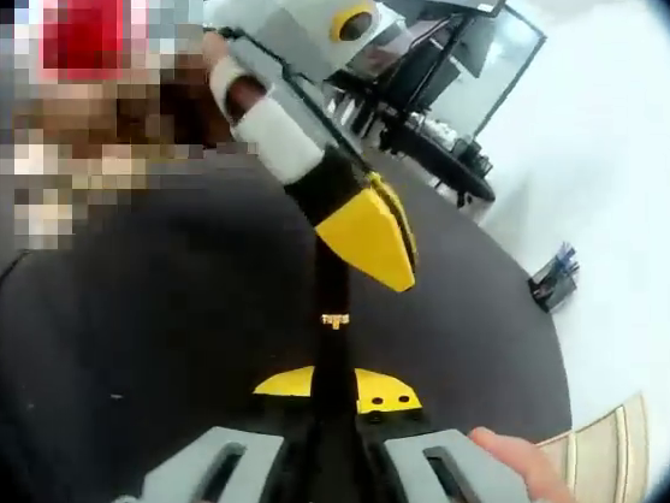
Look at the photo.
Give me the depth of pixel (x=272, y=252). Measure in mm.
194 millimetres
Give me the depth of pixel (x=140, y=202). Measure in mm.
158 millimetres
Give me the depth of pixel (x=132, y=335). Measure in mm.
103 millimetres
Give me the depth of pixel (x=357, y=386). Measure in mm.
86 millimetres
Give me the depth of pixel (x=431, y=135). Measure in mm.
1068 millimetres
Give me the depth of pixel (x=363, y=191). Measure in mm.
88 millimetres
